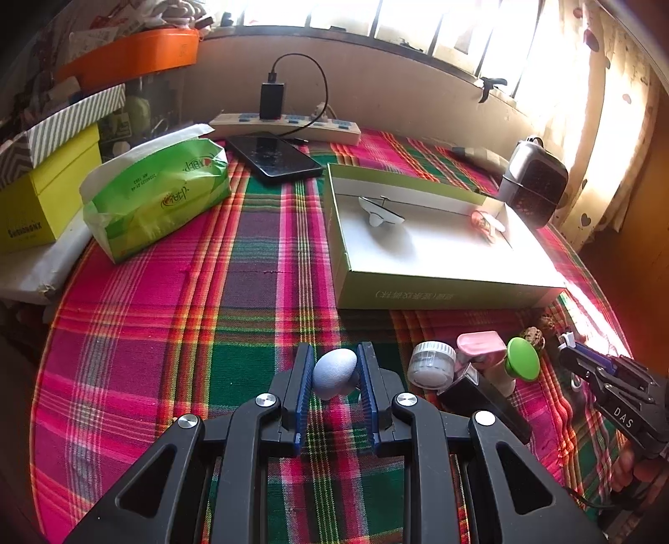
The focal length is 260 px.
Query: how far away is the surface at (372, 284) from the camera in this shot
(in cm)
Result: Approximately 15.1 centimeters.
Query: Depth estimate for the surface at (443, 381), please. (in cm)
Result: Approximately 12.7 centimeters.
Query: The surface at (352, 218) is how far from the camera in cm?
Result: Approximately 23.7 centimeters.
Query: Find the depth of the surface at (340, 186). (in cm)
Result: Approximately 25.2 centimeters.
